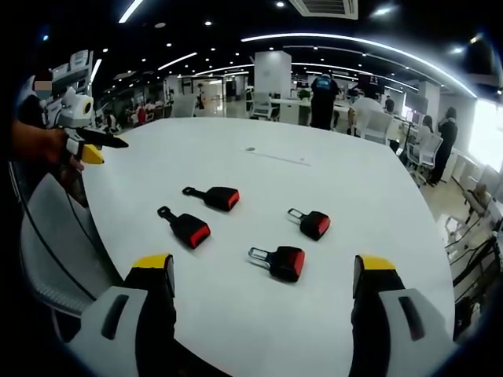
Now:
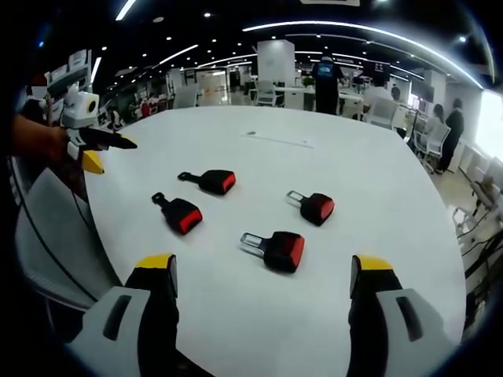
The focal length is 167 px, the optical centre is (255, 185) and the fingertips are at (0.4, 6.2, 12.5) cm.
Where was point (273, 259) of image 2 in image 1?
[278, 271]
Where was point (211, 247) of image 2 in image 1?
[220, 260]
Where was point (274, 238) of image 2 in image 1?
[279, 252]
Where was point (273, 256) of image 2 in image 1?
[278, 268]
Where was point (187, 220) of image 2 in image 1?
[197, 235]
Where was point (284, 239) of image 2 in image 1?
[288, 253]
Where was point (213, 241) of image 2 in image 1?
[222, 255]
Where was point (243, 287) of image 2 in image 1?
[252, 296]
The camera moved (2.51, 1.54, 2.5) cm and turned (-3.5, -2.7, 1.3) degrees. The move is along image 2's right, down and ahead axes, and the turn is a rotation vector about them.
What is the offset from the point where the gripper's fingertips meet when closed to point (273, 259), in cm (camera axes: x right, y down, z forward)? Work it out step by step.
In image 1: (278, 271)
Lens distortion: too large to triangulate
Depth by eye: about 20.3 cm
Right of the camera: about 2.3 cm
Down from the camera: about 9.8 cm
From the fingertips = (right, down, depth) - fingertips = (2.3, 9.8, 20.3) - (0.4, 6.2, 12.5) = (1.9, 3.6, 7.8) cm
Would the fingertips close on that exact spot? no
